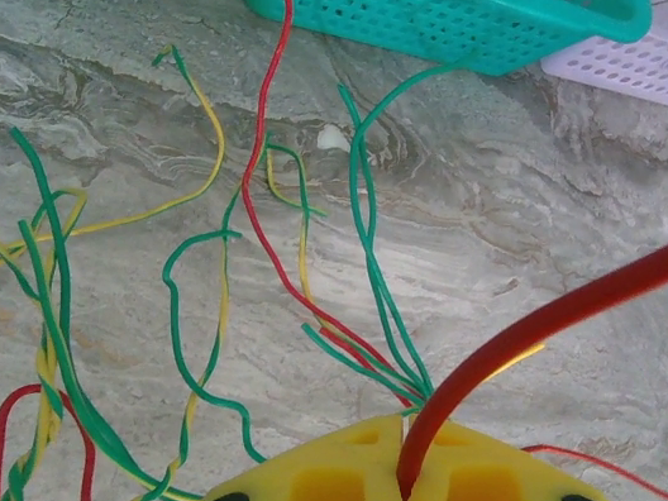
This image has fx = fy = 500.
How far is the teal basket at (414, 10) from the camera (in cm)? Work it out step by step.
Actual span ≈ 21.5 cm
Edges: (295, 13), (650, 13)
Apparent span = 650 - 295 = 355 px
Depth = focal length · actual span / apparent span = 500 · 21.5 / 355 = 30.3 cm
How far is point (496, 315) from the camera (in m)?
0.323
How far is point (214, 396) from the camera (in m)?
0.238
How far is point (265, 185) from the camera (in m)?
0.277
